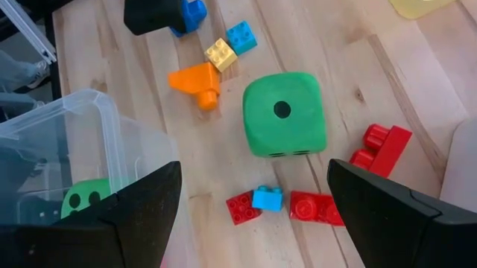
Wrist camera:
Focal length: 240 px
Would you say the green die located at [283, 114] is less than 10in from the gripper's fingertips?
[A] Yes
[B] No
A
